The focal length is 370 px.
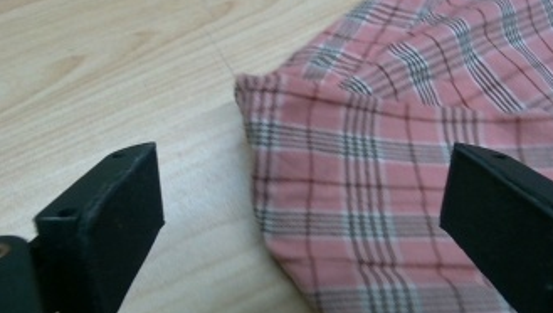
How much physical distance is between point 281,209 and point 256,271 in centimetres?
2.5

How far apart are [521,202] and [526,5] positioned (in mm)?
177

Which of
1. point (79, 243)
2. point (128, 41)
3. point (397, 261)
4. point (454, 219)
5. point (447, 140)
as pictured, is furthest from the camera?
point (128, 41)

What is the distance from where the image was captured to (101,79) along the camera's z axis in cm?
17.5

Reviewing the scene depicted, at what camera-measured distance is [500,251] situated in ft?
0.268

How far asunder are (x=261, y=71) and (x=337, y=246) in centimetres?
9.3

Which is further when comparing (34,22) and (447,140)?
(34,22)

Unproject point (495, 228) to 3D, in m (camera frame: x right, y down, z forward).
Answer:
(0.050, 0.016, 0.083)

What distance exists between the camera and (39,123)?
163mm

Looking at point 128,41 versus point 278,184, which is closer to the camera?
point 278,184

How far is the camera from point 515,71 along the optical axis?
0.174 metres

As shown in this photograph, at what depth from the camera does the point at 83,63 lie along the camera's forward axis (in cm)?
17.9

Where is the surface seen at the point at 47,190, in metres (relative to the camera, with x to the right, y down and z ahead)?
(-0.094, 0.014, 0.148)

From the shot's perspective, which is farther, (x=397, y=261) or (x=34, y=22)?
(x=34, y=22)

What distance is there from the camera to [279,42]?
7.47 inches

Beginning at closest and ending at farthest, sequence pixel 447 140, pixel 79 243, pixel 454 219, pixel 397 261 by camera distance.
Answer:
pixel 79 243 → pixel 454 219 → pixel 397 261 → pixel 447 140

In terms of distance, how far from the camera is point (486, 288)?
13.4 cm

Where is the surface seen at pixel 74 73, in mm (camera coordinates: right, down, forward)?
(-98, -40, 176)

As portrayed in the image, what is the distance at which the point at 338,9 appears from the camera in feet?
0.665

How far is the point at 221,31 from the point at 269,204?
4.05 inches

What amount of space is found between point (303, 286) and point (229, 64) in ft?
0.364

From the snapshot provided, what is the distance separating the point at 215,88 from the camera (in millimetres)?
175
